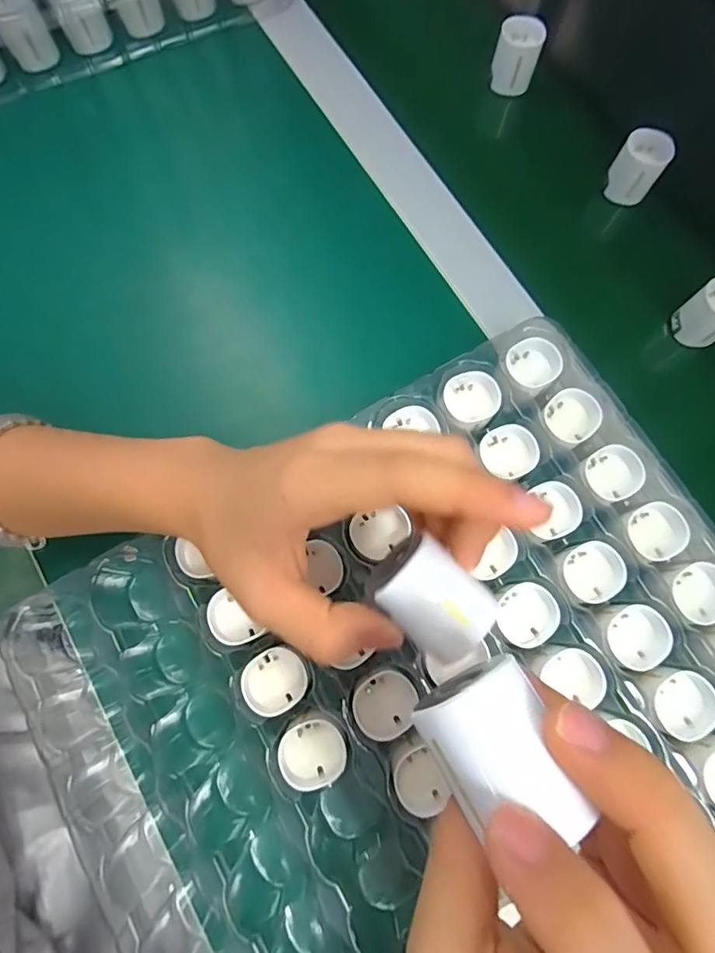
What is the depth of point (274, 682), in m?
0.244
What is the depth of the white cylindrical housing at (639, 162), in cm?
35.6
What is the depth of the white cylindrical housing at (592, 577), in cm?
26.7
